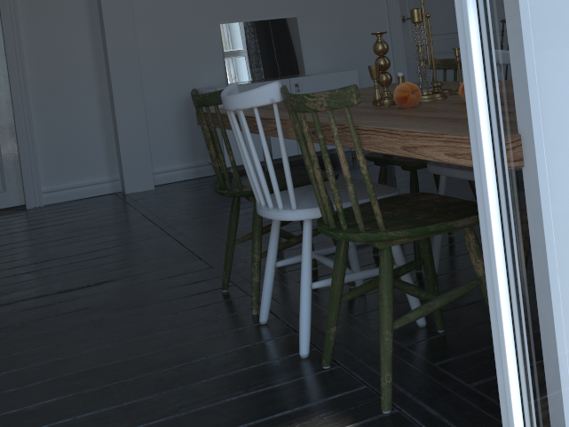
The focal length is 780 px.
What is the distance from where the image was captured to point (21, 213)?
5915mm

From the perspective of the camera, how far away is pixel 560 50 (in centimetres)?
1476

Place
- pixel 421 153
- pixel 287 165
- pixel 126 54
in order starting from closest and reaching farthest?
1. pixel 421 153
2. pixel 287 165
3. pixel 126 54

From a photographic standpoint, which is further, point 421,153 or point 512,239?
point 512,239

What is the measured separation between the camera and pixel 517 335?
7.24 m

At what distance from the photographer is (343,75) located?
6279 mm

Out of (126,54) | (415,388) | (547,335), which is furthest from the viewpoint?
(547,335)

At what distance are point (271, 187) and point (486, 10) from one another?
1266 cm

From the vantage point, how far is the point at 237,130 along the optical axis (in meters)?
2.50

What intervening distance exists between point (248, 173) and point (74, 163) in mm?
3907

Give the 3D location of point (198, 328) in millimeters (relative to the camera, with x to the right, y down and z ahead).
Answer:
(-299, 393, 2888)

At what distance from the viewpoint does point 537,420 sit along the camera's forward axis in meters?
13.6

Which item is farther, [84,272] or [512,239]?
[512,239]

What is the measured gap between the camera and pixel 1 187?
6093 mm

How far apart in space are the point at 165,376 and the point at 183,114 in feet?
13.7

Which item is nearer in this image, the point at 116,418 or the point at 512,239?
the point at 116,418

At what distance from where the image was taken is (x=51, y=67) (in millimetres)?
6018

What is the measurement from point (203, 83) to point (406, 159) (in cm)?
361

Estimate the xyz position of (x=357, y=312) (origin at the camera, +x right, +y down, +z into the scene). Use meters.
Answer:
(0.26, 0.34, 2.81)

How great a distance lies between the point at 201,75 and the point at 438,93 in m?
4.17

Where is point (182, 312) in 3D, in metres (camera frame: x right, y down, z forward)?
(-0.38, 0.36, 3.09)

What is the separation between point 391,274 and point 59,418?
100 centimetres

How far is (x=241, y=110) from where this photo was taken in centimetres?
242
